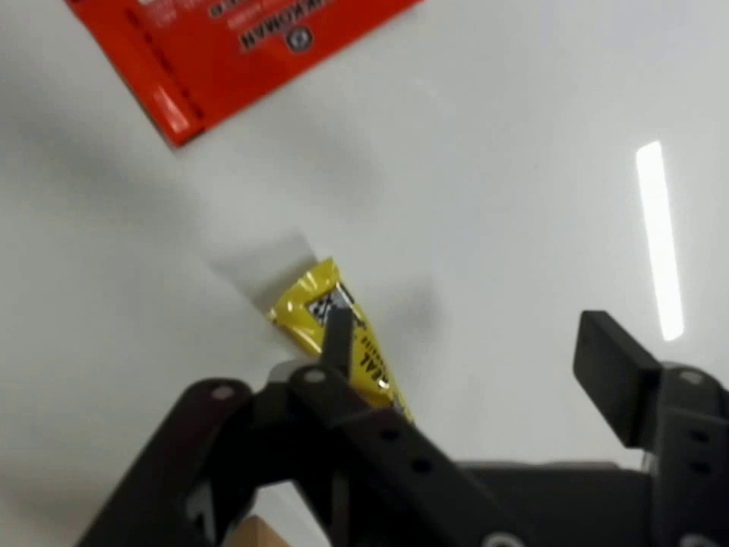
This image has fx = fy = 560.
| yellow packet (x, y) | (370, 360) |
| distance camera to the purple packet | Purple packet not visible |
